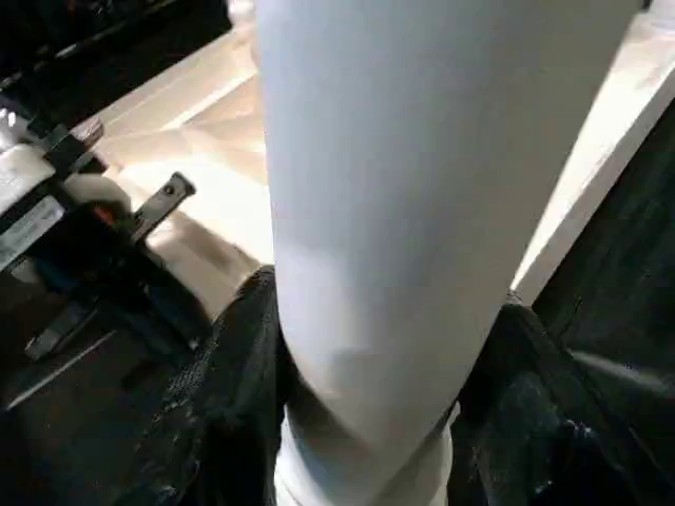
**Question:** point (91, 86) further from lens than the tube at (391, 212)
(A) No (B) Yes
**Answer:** (B)

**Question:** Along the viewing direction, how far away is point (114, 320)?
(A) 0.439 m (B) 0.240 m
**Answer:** (B)

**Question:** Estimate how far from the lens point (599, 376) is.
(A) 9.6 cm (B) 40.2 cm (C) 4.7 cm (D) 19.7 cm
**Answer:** (D)

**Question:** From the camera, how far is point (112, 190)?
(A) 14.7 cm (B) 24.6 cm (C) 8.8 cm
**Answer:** (B)

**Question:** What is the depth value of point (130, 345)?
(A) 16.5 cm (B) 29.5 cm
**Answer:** (B)

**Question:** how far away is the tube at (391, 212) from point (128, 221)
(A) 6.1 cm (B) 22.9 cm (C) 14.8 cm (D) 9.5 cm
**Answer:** (B)

